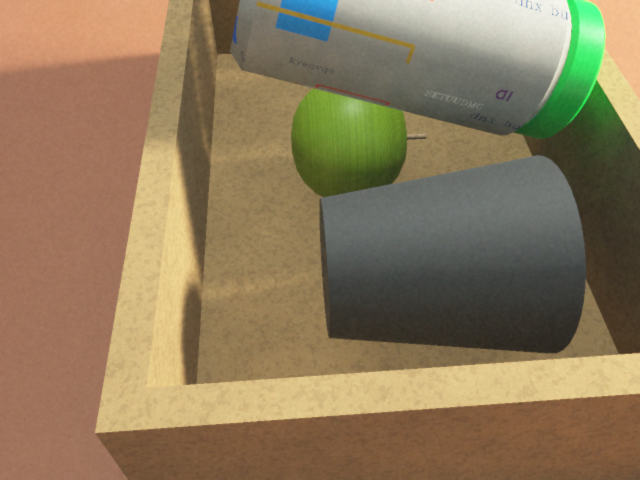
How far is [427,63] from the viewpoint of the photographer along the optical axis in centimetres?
23.3

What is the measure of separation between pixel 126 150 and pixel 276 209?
0.329 ft

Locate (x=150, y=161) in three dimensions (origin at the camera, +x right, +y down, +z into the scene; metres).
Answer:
(-0.064, -0.030, 0.232)

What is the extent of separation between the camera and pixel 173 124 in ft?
0.806

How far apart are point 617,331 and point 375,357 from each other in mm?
102

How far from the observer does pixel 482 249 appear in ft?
0.683

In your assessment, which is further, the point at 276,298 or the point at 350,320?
the point at 276,298

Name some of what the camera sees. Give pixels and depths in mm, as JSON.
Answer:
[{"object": "cup", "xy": [457, 260], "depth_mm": 209}]

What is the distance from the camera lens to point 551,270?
0.206 metres

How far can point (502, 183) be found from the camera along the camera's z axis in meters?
0.219

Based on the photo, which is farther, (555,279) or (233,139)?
(233,139)

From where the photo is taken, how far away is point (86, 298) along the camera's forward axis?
0.283 m

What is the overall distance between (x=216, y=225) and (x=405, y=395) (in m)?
0.165

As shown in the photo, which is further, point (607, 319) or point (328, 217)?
point (607, 319)

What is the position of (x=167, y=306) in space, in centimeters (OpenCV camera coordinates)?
(-5.1, 2.2, 20.5)

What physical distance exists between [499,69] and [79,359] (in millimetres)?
208

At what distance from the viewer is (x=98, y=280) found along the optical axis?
0.289 meters

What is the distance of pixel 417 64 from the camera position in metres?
0.233
